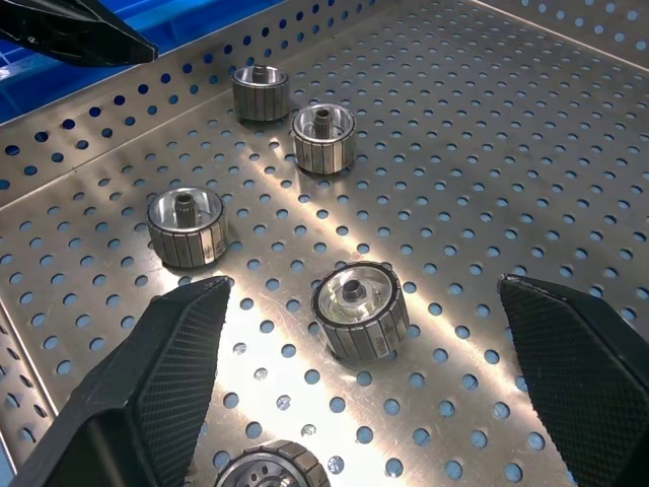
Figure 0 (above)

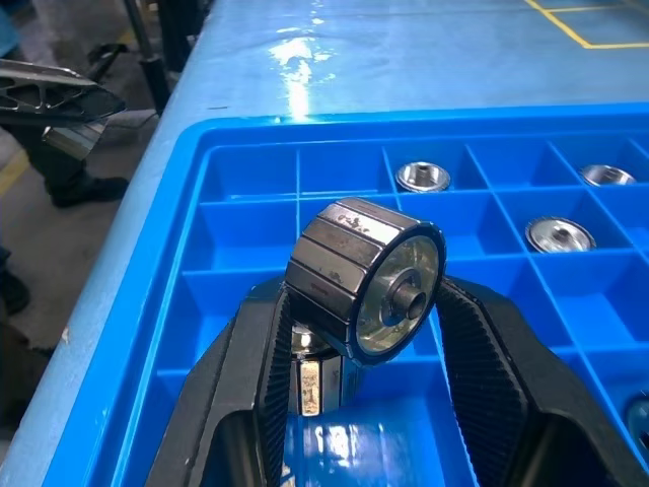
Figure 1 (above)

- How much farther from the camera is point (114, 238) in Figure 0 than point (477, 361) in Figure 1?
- 5.9 inches
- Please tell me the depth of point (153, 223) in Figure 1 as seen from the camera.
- 7.1 inches
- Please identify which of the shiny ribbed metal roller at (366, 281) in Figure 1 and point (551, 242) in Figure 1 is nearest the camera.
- The shiny ribbed metal roller at (366, 281) in Figure 1
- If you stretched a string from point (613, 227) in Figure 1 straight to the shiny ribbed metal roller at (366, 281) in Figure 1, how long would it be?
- 7.4 inches
